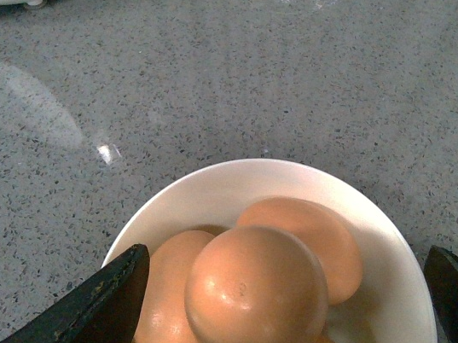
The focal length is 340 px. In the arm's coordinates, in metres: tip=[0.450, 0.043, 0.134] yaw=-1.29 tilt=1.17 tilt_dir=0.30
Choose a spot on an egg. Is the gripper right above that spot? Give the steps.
Egg: at (256, 291)
Spot straight below the gripper: (280, 256)
Error right in the picture ≈ -0.006 m
Error up in the picture ≈ -0.014 m
Picture right, in the arm's axes = (cos(yaw), sin(yaw)) = (cos(-1.29), sin(-1.29)) = (0.277, -0.961)
Picture up, in the arm's axes = (-sin(yaw), cos(yaw)) = (0.961, 0.277)
Move = error right · picture right + error up · picture up = -0.006 · (0.277, -0.961) + (-0.014) · (0.961, 0.277) = (-0.015, 0.002) m
Goal = tip + move = (0.450, 0.043) + (-0.015, 0.002) = (0.435, 0.045) m
Distance to move = √((-0.015)² + 0.002²) = 0.015 m
Lined up (within 0.02 m)? 0.015 < 0.02, so yes
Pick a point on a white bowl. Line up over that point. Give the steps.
White bowl: at (212, 196)
Spot straight below the gripper: (280, 256)
Error right in the picture ≈ -0.026 m
Error up in the picture ≈ 0.039 m
Picture right, in the arm's axes = (cos(yaw), sin(yaw)) = (cos(-1.29), sin(-1.29)) = (0.277, -0.961)
Picture up, in the arm's axes = (-sin(yaw), cos(yaw)) = (0.961, 0.277)
Move = error right · picture right + error up · picture up = -0.026 · (0.277, -0.961) + 0.039 · (0.961, 0.277) = (0.030, 0.036) m
Goal = tip + move = (0.450, 0.043) + (0.030, 0.036) = (0.480, 0.079) m
Distance to move = √(0.030² + 0.036²) = 0.047 m
Lined up before moving (within 0.02 m)? 0.047 ≥ 0.02, so no
